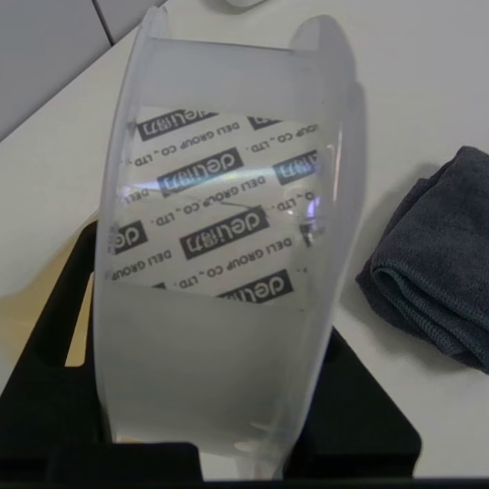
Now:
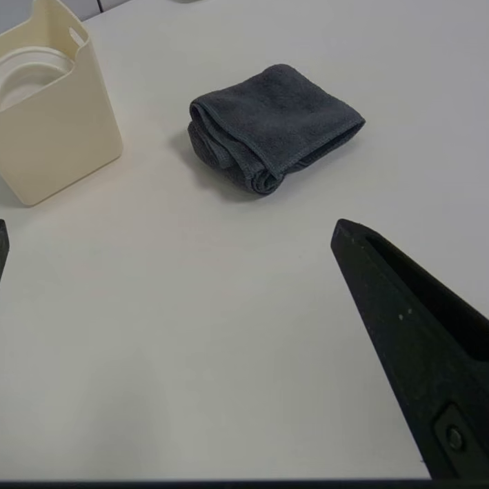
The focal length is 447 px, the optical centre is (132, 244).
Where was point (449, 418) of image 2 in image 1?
on the gripper
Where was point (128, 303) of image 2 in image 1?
out of view
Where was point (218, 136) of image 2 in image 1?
[429, 311]
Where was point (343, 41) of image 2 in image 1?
out of view
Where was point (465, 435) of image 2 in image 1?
on the gripper
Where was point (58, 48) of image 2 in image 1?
hidden
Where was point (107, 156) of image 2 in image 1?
hidden
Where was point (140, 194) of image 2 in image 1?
hidden
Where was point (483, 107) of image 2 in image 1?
out of view
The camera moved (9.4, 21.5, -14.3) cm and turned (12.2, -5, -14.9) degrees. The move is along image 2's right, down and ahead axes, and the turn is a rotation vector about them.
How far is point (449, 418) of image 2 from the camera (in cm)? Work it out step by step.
Same point in image 1: it moves with the camera, so can't triangulate
Depth by eye ~ 7.8 cm
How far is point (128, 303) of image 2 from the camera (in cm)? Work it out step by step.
Same point in image 1: out of view, so can't triangulate
Depth by eye ~ 34.0 cm
